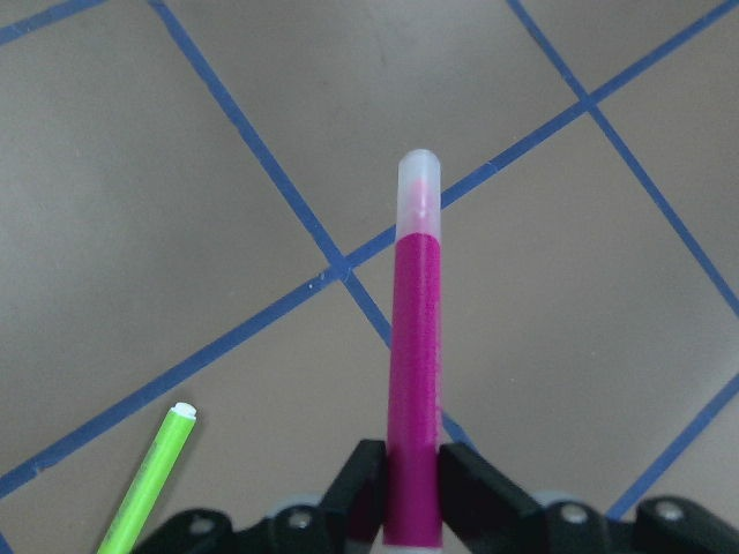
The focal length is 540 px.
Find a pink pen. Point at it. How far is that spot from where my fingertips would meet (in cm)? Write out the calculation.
Where the fingertips would meet: pixel (411, 470), depth ≈ 16.0 cm
Pink pen: pixel (413, 410), depth ≈ 15.5 cm
Ahead = object depth - fingertip depth = 15.5 - 16.0 = -0.5 cm
Right of the fingertips ≈ 0.0 cm
Down from the fingertips ≈ -1.9 cm
Distance = √(ahead² + right² + down²) = √((-0.5)² + 0.0² + (-1.9)²) = 2.0 cm
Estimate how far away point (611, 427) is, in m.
0.367
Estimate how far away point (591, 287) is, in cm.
38.5
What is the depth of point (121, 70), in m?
0.345
